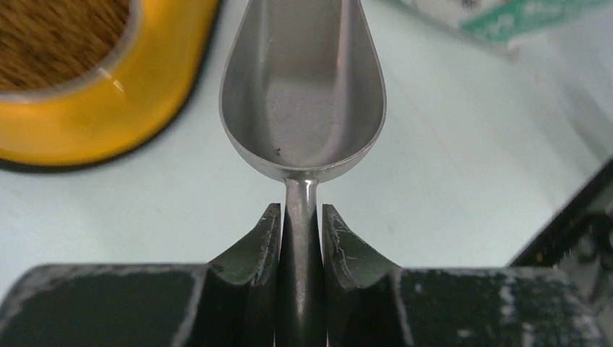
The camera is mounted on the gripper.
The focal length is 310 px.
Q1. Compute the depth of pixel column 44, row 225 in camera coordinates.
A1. I'd say 220 mm.

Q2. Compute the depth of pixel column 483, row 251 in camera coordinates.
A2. I'd say 300 mm.

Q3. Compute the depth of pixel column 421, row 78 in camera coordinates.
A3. I'd say 318 mm.

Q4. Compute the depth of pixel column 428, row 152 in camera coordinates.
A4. I'd say 304 mm.

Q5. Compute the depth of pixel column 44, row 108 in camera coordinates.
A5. I'd say 197 mm.

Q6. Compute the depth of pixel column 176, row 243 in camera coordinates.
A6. I'd say 238 mm.

